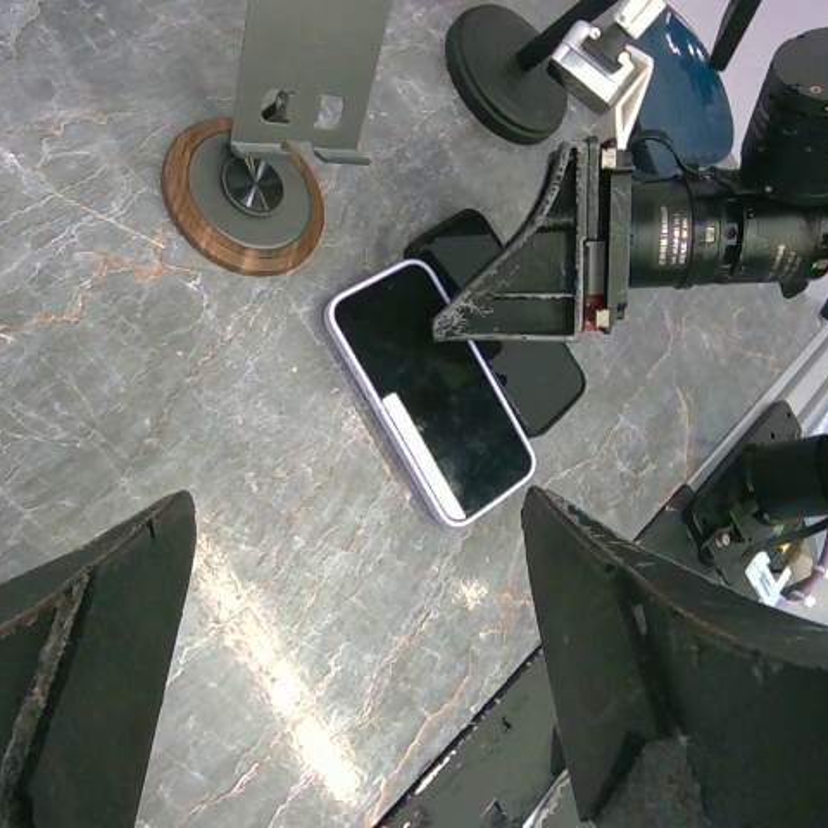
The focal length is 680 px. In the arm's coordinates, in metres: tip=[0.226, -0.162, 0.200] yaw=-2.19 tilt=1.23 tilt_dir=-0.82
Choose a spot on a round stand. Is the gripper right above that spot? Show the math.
Round stand: at (249, 214)
Going straight down, the gripper lands at: (160, 566)
Gap right in the picture ≈ 0.028 m
Gap up in the picture ≈ 0.186 m
Picture right, in the arm's axes = (cos(yaw), sin(yaw)) = (cos(-2.19), sin(-2.19)) = (-0.580, -0.814)
Picture up, in the arm's axes = (-sin(yaw), cos(yaw)) = (0.814, -0.580)
Move = gap right × picture right + gap up × picture up = 0.028 × (-0.580, -0.814) + 0.186 × (0.814, -0.580) = (0.135, -0.131) m
New position = tip + move = (0.226, -0.162) + (0.135, -0.131) = (0.361, -0.293) m
Length of the move = √(0.135² + (-0.131)²) = 0.188 m
Lined up (within 0.02 m)? 0.188 ≥ 0.02, so no
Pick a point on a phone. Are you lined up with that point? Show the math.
Phone: at (437, 401)
Going straight down, the gripper lands at: (160, 566)
Gap right in the picture ≈ 0.151 m
Gap up in the picture ≈ 0.100 m
Picture right, in the arm's axes = (cos(yaw), sin(yaw)) = (cos(-2.19), sin(-2.19)) = (-0.580, -0.814)
Picture up, in the arm's axes = (-sin(yaw), cos(yaw)) = (0.814, -0.580)
Move = gap right × picture right + gap up × picture up = 0.151 × (-0.580, -0.814) + 0.100 × (0.814, -0.580) = (-0.006, -0.181) m
New position = tip + move = (0.226, -0.162) + (-0.006, -0.181) = (0.220, -0.343) m
Length of the move = √((-0.006)² + (-0.181)²) = 0.181 m
Lined up (within 0.02 m)? 0.181 ≥ 0.02, so no
